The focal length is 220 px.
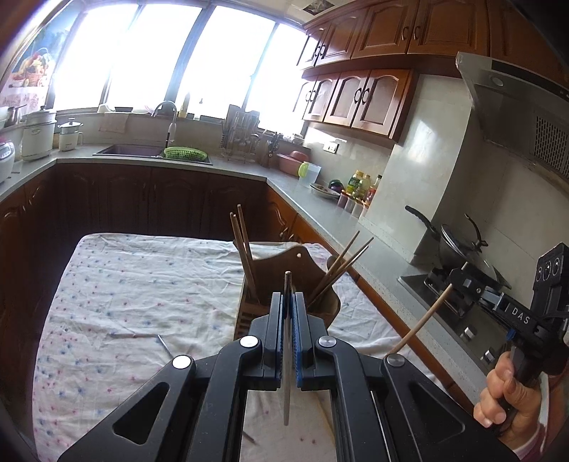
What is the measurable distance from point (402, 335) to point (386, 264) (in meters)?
0.312

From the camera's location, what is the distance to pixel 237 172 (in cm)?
134.1

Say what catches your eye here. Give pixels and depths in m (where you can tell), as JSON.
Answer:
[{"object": "wooden holder", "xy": [270, 270], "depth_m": 0.363}, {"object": "thin grey utensil", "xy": [286, 373]}, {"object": "floral cloth", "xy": [142, 284], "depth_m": 0.400}]

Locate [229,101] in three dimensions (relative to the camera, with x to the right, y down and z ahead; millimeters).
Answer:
(-558, -1365, 1747)

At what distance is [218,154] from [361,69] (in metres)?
1.321

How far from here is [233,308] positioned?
447 mm

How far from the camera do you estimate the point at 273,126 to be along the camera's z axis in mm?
2054

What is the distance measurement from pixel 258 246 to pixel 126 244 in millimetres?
407

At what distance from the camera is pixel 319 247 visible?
0.844 meters

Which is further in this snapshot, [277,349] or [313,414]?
[313,414]

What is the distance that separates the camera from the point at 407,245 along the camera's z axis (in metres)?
0.903

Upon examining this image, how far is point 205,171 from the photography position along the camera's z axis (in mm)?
1244

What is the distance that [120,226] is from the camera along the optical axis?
114.6cm

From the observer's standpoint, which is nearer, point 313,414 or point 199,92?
point 313,414

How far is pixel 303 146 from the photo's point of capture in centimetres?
206.6

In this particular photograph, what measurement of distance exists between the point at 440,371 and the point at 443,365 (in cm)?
2.2

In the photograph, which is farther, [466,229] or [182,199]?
[182,199]

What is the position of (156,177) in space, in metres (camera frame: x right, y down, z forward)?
(-0.803, -0.402, 1.125)
